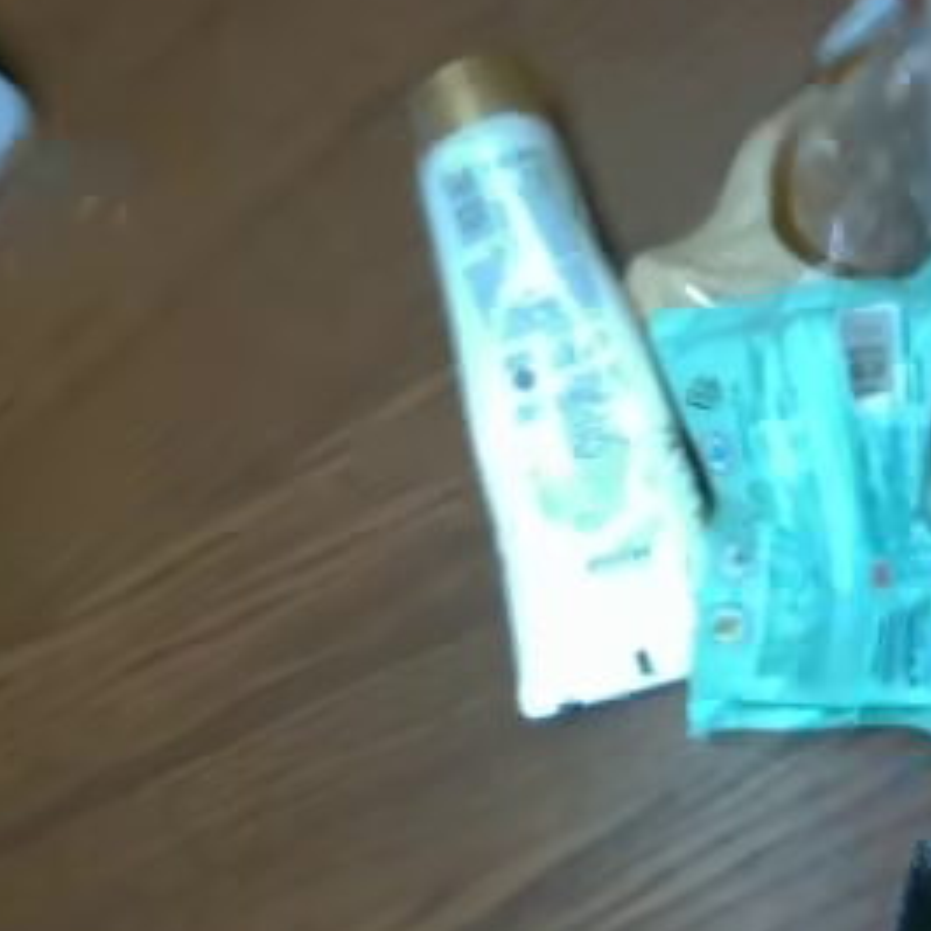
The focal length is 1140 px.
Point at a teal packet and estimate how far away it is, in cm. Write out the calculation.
Position in the image: (806, 369)
Endpoints: (803, 286), (840, 725)
Size in pixels = sqrt((840 - 803)^2 + (725 - 286)^2) = 441 px
True size: about 12.1 cm
Distance = focal length * true size / size in pixels = 1140 * 12.1 / 441 = 31.3 cm
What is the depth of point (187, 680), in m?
0.446
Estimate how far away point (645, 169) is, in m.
0.389
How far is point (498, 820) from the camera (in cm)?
37.7
